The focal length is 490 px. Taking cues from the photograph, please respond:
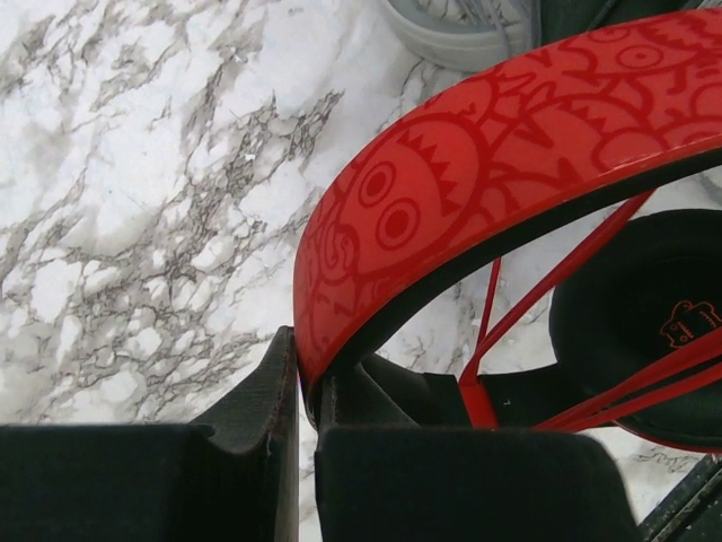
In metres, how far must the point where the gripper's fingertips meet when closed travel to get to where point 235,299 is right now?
0.257

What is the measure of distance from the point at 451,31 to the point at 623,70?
0.316 meters

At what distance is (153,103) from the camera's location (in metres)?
0.412

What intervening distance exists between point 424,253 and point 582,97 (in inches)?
1.46

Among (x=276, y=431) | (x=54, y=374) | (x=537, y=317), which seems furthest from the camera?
(x=54, y=374)

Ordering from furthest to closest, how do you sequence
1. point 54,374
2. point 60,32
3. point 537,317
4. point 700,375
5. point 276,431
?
point 60,32 → point 54,374 → point 537,317 → point 700,375 → point 276,431

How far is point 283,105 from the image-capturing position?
400 millimetres

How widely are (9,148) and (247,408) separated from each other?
47.0 centimetres

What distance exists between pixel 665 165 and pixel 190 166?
38.6 centimetres

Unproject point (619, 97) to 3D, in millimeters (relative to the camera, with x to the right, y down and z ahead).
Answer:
(42, -28, 81)

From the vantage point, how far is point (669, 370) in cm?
15.1

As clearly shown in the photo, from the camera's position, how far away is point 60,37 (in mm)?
427

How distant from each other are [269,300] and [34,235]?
0.721 ft

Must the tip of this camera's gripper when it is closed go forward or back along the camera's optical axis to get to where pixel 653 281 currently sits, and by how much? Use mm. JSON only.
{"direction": "forward", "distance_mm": 31}

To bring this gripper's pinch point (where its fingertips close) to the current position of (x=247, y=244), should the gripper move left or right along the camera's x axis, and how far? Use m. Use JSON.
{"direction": "left", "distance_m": 0.079}

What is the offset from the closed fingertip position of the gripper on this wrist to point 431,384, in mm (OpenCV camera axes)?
(41, 24, 45)

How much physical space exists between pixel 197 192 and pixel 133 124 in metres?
0.086

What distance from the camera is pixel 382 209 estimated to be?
0.094m

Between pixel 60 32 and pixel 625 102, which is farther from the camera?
pixel 60 32

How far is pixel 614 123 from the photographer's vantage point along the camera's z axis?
79 mm

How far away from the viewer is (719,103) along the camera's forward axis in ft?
0.244

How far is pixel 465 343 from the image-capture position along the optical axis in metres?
0.370

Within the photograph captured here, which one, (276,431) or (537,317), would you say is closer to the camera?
(276,431)

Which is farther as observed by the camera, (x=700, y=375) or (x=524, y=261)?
(x=524, y=261)

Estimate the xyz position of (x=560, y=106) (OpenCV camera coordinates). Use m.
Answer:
(0.034, -0.028, 0.084)

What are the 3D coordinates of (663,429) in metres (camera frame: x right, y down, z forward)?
(0.097, 0.051, 0.158)

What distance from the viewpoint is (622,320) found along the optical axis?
0.177 metres
